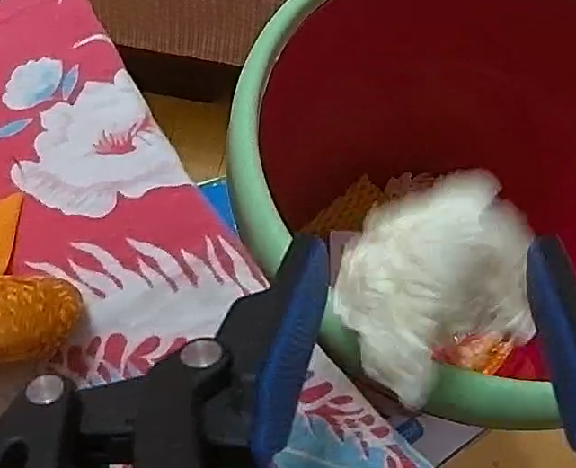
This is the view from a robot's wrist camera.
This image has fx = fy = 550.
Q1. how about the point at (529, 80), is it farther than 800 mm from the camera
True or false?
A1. false

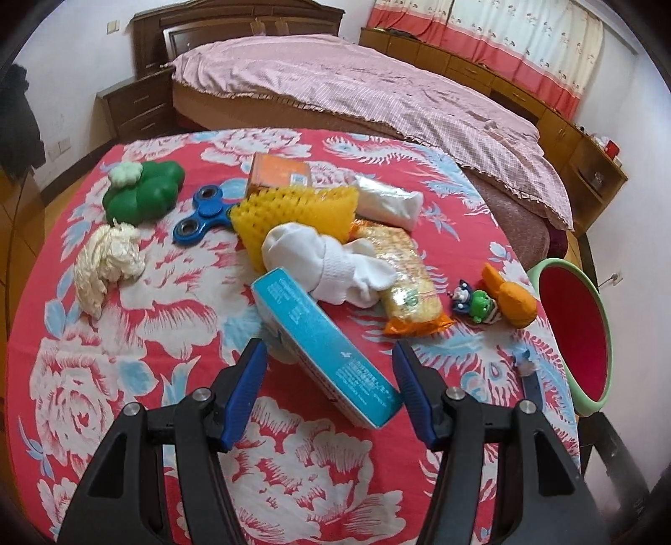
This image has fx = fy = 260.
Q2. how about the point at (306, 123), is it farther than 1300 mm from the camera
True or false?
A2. false

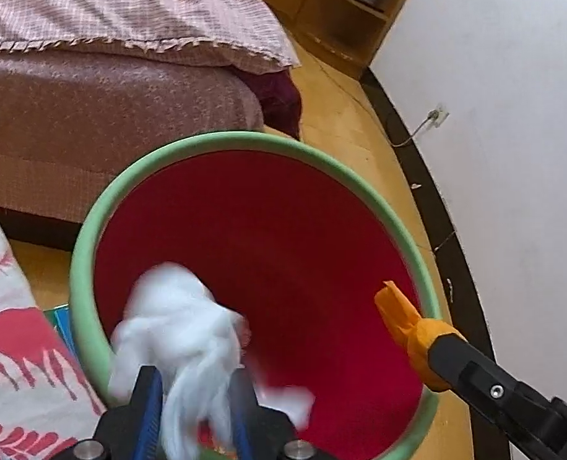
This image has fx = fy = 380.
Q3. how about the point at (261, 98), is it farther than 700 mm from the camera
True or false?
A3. false

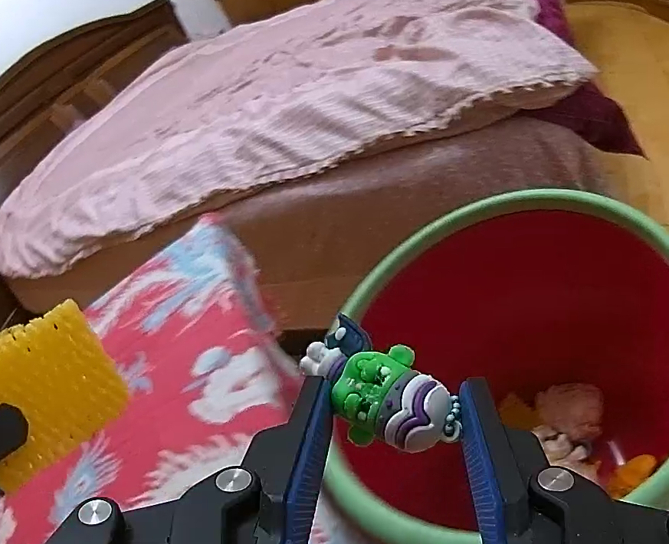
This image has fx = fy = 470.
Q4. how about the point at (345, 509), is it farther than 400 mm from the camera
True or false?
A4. false

